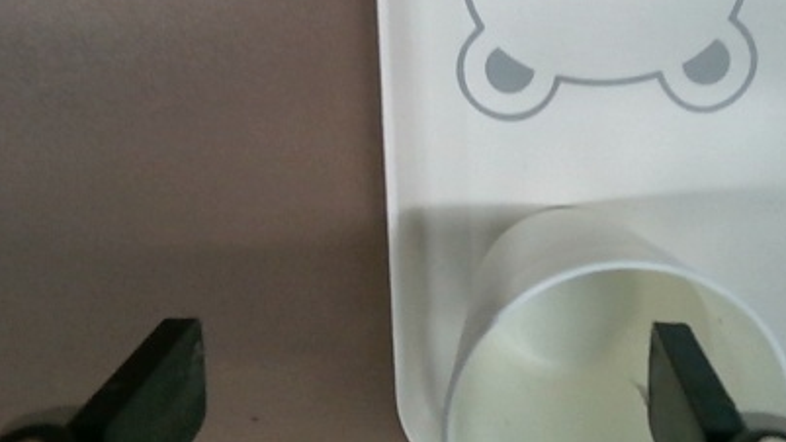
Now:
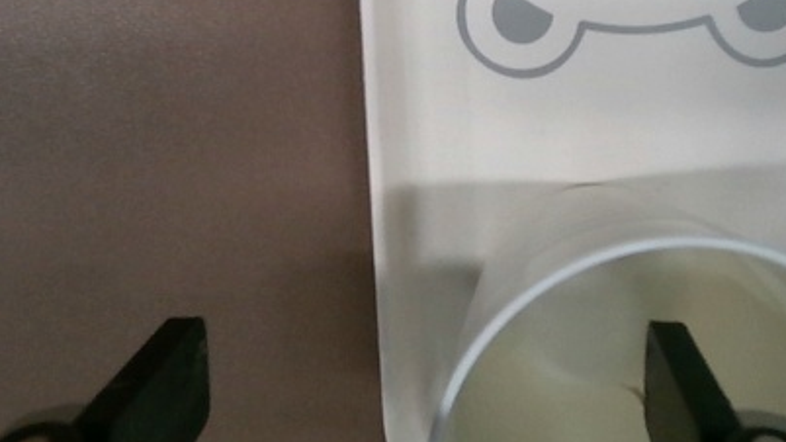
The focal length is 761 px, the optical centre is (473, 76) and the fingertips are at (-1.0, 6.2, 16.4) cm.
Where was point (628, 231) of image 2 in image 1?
[594, 254]
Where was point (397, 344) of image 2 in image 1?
[409, 340]
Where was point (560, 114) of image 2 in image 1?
[539, 150]
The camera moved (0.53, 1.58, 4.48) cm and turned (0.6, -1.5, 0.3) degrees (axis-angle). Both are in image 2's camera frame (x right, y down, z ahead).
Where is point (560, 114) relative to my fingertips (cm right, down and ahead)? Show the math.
Same point in image 1: (539, 150)
Lens distortion: small
Corrected for the turn = (539, 150) rotated by (-0.6, 1.5, -0.3) degrees = (560, 158)
Disparity in y = 158 - 114 = 44 px
Pixels from centre = 158 - 76 = 82 px
Depth = (focal length * move down - pixels from centre * move ahead) / disparity = (761 * 1.58 - 82 * 4.48) / 44 = (1202.38 - 367.36) / 44 = 835.02 / 44 = 19.0 cm
Right of the camera = (x - centre x) * depth / focal length = (560 - 473) * 19.0 / 761 = 2.2 cm
Down from the camera = (y - centre y) * depth / focal length = (114 - 76) * 19.0 / 761 = 0.9 cm
From the fingertips = (right, down, depth) - fingertips = (2.2, 0.9, 19.0) - (-1.0, 6.2, 16.4) = (3.2, -5.3, 2.6) cm
Is that point where the fingertips would close? no
